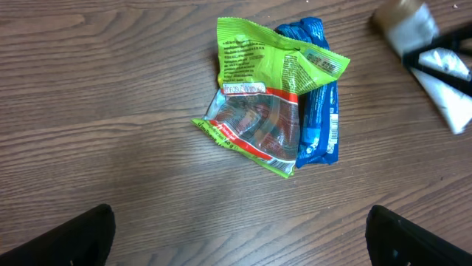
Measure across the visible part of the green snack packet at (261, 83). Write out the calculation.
Actual size ~ 12.8 cm
Endpoints: (229, 147), (285, 36)
Size in pixels = sqrt((285 - 229)**2 + (147 - 36)**2) = 124 px
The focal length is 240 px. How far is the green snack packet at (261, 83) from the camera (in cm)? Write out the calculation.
Depth = focal length * actual size / size in pixels = 240 * 12.8 / 124 = 24.8 cm
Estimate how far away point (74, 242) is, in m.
0.072
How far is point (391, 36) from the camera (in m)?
0.334
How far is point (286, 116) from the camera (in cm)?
25.6
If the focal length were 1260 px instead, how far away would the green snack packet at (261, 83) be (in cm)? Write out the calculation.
Depth = focal length * actual size / size in pixels = 1260 * 12.8 / 124 = 130.1 cm
